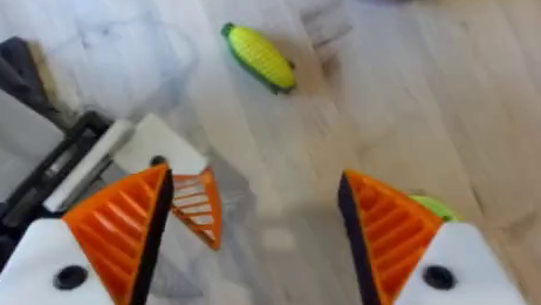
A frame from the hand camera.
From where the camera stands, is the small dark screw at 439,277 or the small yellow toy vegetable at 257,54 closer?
the small dark screw
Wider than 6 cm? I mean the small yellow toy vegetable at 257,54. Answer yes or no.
no
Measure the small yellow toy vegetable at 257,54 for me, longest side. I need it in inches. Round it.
~4 in
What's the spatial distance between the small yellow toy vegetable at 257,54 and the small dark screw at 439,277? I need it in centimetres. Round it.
~35 cm
